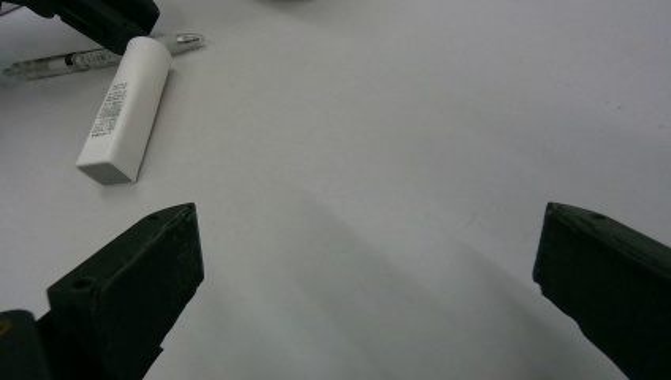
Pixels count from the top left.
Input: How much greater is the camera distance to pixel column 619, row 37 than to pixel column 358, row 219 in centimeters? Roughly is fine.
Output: 3 centimeters, approximately.
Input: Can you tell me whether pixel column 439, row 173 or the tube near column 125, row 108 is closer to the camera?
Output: Pixel column 439, row 173 is closer.
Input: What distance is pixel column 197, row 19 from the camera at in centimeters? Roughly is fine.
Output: That's 24 centimeters.
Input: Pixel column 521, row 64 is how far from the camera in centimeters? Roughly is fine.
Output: I'd say 17 centimeters.
